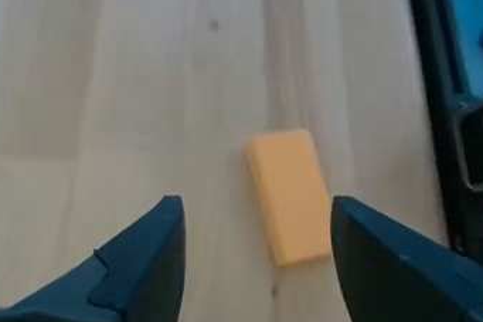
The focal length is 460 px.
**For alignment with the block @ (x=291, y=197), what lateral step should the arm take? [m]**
0.028 m to the right to line up with the block @ (x=291, y=197).

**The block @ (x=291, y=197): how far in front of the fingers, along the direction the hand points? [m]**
Approximately 0.100 m.

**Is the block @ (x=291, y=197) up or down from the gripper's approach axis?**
To aim directly at the block @ (x=291, y=197), the end effector must shift, in its own frame, down.

